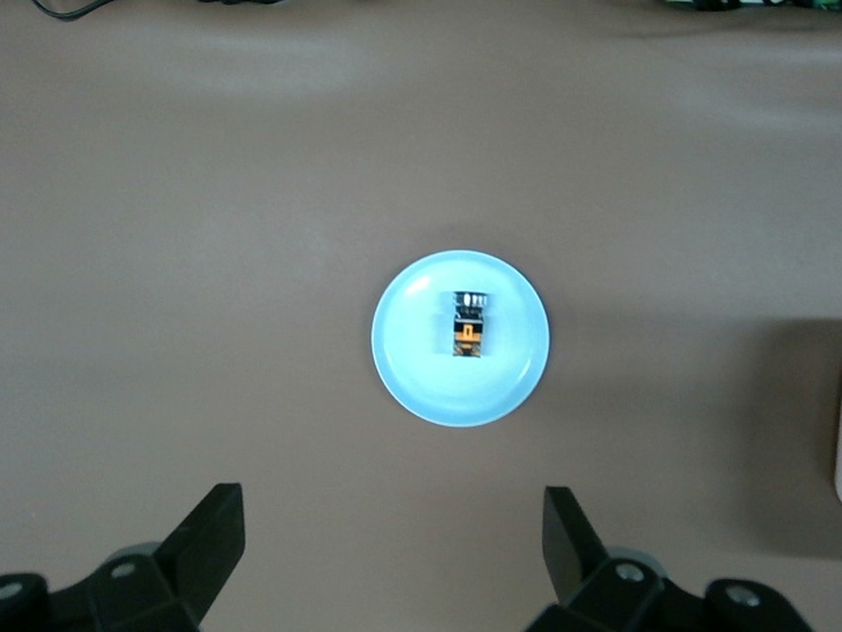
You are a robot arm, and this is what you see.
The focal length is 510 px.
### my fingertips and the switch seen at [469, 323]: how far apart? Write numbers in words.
thirty-six centimetres

